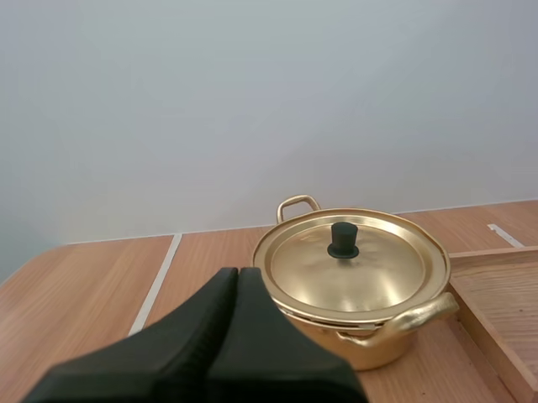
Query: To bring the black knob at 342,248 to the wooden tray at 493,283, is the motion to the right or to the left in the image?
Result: Right.
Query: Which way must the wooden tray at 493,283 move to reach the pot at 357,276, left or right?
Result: Left.
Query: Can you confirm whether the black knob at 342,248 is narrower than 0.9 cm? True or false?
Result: False.
